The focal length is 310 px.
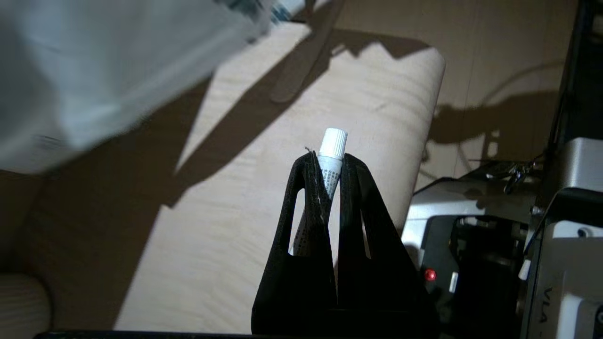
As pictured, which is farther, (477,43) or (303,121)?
(477,43)

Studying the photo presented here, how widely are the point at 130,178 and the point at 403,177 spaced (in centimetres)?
25.6

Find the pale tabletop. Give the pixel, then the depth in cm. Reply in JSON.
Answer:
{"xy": [264, 188], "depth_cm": 26.5}

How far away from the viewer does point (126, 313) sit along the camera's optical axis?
266mm

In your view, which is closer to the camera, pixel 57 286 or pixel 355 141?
pixel 355 141

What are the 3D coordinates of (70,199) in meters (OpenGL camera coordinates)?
(-0.238, -0.026, -0.310)

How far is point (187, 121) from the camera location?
30.0 cm

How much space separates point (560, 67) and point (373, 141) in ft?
3.638

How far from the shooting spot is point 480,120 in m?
1.001

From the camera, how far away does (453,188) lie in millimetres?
722

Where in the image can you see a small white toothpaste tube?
(332, 150)

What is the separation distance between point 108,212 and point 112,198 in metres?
0.014

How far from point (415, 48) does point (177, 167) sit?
242 mm

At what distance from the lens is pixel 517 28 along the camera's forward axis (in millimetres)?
1035

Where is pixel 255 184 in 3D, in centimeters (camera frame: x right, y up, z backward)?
(-4.1, -0.9, -26.7)

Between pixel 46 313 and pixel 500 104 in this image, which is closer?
pixel 46 313

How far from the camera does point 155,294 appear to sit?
0.867 feet

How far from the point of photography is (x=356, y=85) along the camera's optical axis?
0.879 feet

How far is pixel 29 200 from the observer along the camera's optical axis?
0.314 meters
